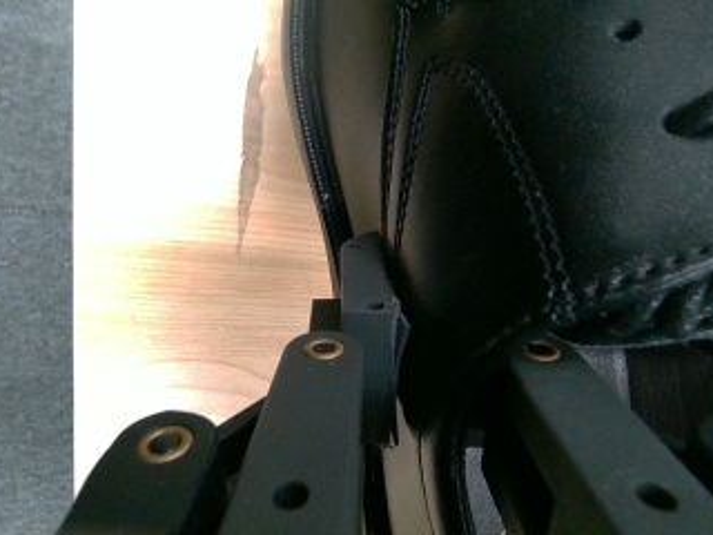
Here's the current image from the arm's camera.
If I'm looking through this camera, how far away is the point at (208, 186)? -> I'd say 224 millimeters.
Let me know the depth of the point at (32, 382). -> Approximately 808 millimeters.
The point at (23, 480) closer than the point at (275, 491)? Answer yes or no. -> no
